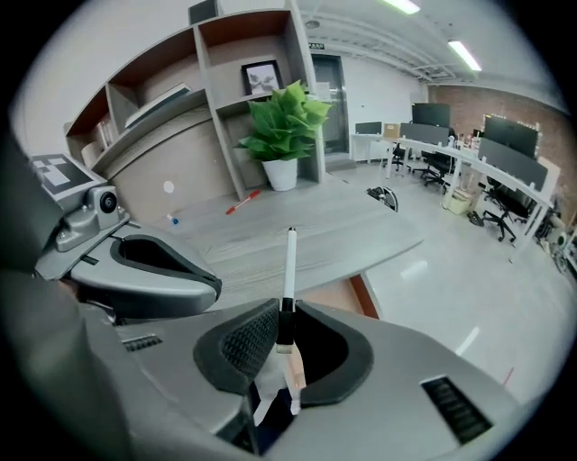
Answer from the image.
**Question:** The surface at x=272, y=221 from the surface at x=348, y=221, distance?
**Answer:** ~14.5 centimetres.

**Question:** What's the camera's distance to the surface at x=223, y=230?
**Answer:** ~29.6 centimetres.

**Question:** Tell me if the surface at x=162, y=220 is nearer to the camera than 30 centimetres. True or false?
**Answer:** False.

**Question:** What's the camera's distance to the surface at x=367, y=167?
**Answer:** ~272.1 centimetres.

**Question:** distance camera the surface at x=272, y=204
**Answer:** ~33.8 centimetres.

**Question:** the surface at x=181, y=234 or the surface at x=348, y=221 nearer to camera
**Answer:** The surface at x=348, y=221.

